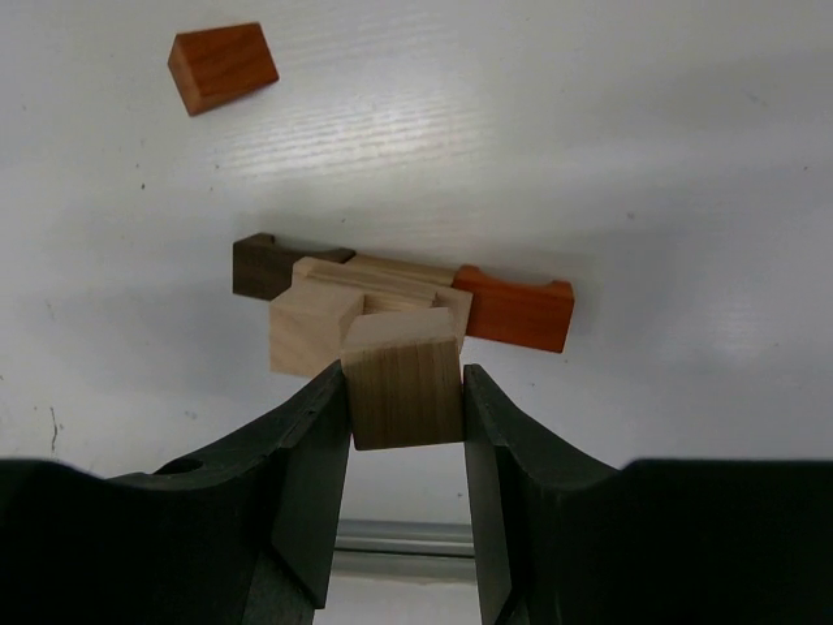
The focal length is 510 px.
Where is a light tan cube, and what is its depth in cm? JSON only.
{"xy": [400, 361], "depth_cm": 13.2}
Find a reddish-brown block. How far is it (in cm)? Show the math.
Position in the image: (218, 65)
Endpoints: (174, 79), (266, 44)
Span in the image = sqrt((266 - 174)**2 + (79 - 44)**2) = 98 px
True span ~ 5.1 cm
Depth = focal length * true span / span in the image = 510 * 5.1 / 98 = 26.5 cm
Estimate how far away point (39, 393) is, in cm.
37.2
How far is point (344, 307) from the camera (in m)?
0.20
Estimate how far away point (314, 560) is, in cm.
9.8
